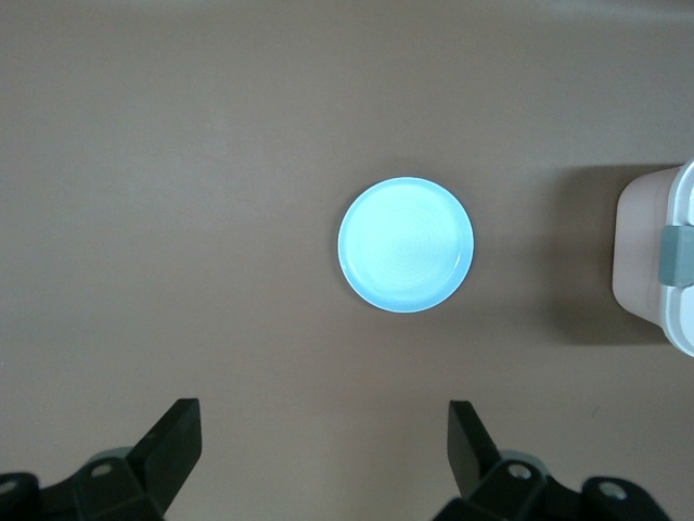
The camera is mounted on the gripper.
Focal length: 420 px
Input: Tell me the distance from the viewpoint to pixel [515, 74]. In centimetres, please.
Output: 56.5 centimetres.
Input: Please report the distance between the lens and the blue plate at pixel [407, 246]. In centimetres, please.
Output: 58.9 centimetres.
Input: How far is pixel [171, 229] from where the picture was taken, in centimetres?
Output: 59.0 centimetres.
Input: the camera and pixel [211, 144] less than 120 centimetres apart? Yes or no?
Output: Yes.
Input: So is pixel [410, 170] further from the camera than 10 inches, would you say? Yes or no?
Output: Yes.
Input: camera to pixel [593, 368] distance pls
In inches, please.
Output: 24.3 inches.
